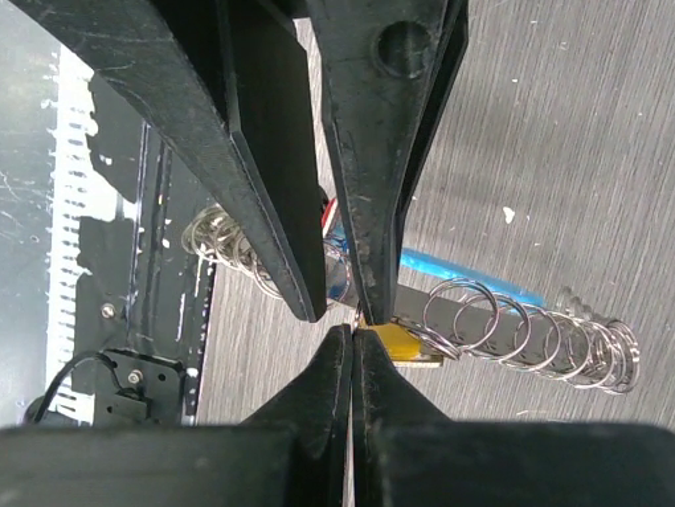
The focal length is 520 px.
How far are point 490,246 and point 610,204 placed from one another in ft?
0.260

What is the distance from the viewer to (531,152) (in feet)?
1.072

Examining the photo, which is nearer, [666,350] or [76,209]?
[666,350]

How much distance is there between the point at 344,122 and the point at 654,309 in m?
0.326

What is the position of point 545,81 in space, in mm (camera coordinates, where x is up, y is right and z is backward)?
(106, 128, -317)

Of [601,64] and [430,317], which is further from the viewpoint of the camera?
[601,64]

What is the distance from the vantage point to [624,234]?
0.325 metres

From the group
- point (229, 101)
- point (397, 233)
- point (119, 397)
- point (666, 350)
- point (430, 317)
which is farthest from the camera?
point (119, 397)

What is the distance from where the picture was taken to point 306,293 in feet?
0.421

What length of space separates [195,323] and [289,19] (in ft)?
0.994

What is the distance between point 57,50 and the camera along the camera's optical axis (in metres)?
0.370

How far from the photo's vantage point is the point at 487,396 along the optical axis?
0.364 meters

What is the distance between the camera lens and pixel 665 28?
11.77 inches

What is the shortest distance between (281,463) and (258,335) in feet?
1.170

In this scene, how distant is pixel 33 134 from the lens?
386 millimetres

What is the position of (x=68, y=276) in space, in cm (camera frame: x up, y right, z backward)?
(-1.8, -20.6, -40.5)

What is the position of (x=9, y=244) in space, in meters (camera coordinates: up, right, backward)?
(0.007, -0.252, -0.409)

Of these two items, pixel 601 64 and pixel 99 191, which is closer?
pixel 601 64

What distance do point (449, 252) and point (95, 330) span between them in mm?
278

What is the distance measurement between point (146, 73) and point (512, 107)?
0.939 feet

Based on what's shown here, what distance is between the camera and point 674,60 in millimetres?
301

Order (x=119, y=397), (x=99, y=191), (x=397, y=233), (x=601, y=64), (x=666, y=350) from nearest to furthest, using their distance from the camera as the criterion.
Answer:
(x=397, y=233), (x=601, y=64), (x=666, y=350), (x=99, y=191), (x=119, y=397)

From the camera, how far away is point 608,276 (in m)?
0.332
